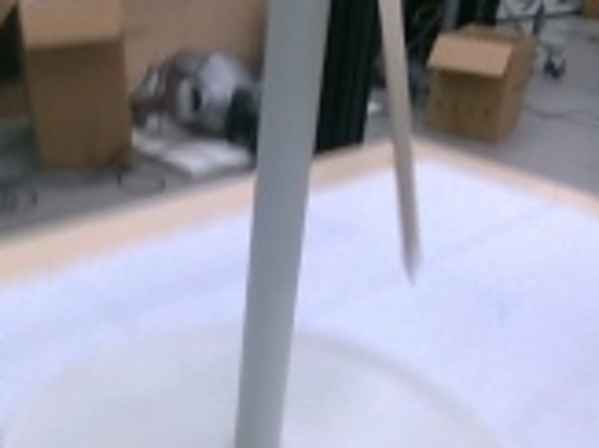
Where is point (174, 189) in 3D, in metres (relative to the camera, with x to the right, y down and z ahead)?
(-0.369, -0.101, 2.320)

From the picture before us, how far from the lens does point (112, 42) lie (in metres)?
2.25

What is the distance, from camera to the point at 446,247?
57.4 centimetres

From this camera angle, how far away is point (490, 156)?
3050 millimetres

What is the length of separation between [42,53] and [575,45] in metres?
3.35

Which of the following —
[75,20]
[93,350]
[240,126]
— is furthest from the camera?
[240,126]

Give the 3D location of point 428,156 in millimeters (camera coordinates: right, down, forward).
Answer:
(127, -68, 824)

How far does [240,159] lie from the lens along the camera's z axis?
257.2 centimetres

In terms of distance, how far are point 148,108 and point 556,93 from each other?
2.15 meters

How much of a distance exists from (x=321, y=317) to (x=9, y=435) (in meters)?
0.20

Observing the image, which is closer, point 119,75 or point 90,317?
point 90,317

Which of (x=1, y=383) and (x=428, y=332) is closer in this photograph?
(x=1, y=383)

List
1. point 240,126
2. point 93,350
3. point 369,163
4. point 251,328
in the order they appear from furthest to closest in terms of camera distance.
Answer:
point 240,126 → point 369,163 → point 93,350 → point 251,328

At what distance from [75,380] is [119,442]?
5.0cm

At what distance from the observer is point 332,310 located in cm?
47.2

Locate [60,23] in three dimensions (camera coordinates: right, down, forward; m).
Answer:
(-0.639, -0.534, 2.100)

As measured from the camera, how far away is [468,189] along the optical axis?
695mm

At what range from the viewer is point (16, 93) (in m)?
2.59

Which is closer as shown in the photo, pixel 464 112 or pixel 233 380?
pixel 233 380

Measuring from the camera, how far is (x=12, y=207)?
82.03 inches

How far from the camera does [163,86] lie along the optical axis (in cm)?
270.5

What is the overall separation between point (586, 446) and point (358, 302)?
0.15 metres

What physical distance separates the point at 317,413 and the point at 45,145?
6.918ft
